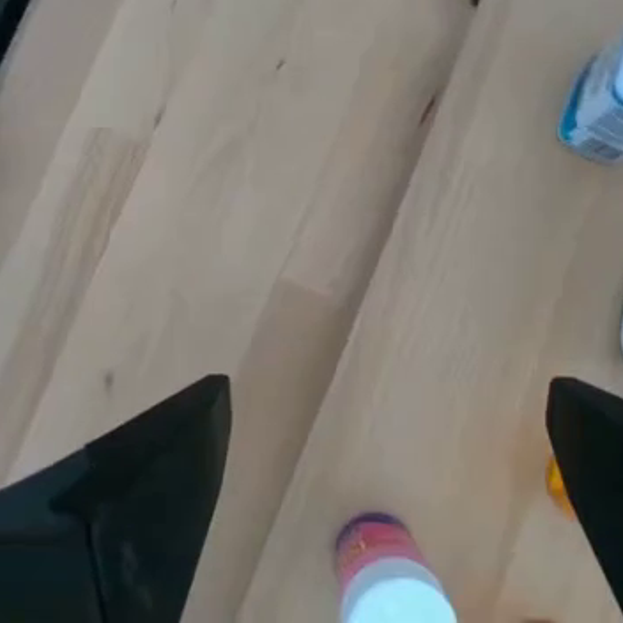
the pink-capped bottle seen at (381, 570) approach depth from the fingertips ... 64 millimeters
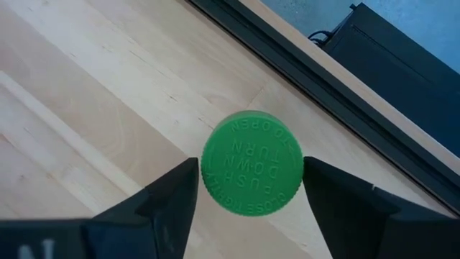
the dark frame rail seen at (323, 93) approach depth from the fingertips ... 74 millimeters
